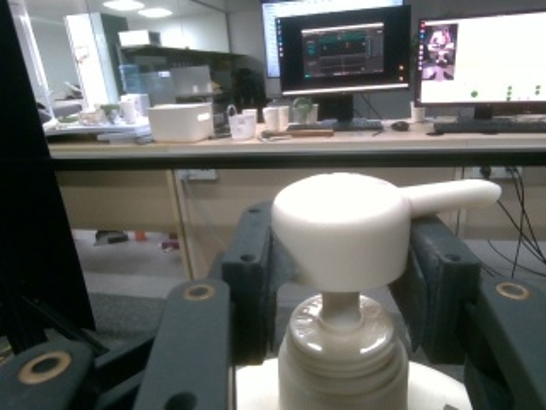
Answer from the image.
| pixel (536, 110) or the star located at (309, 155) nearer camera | not visible |
| depth at the bottle located at (342, 340) (cm) | 9 |
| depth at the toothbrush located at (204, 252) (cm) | not found |
